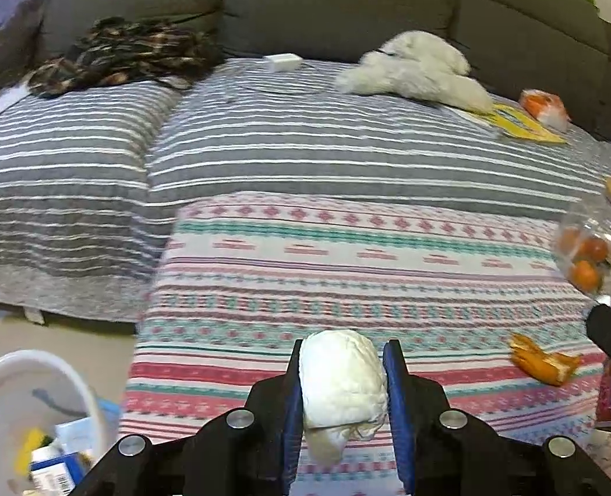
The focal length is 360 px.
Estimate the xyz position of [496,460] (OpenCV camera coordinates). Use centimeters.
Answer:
(3.8, 4.4, 5.7)

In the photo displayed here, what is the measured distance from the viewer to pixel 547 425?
220 millimetres

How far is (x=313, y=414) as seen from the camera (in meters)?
0.095

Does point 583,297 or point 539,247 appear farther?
point 539,247

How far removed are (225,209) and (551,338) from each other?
364mm

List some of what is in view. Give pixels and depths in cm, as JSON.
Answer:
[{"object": "crumpled white tissue ball", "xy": [343, 388], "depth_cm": 9.7}, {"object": "white plush", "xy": [417, 70], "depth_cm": 53.8}, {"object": "patterned tablecloth", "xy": [350, 257], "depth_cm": 34.9}, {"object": "orange peel", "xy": [545, 358], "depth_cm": 25.5}]

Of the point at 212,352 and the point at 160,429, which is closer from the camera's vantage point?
the point at 160,429

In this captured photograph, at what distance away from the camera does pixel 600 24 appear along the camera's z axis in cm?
70.4

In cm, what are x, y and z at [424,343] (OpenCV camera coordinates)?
(9.9, 8.0, 28.2)

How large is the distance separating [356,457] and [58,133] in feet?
1.729

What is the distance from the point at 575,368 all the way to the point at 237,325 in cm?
31.8

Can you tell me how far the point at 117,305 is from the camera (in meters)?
0.531

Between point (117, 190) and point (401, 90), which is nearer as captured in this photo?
point (117, 190)

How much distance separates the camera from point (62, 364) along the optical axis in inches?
9.43

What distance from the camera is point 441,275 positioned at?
1.130ft

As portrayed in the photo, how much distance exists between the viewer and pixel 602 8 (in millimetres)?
749

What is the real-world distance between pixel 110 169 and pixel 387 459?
0.429 meters

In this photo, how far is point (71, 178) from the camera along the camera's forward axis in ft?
1.291
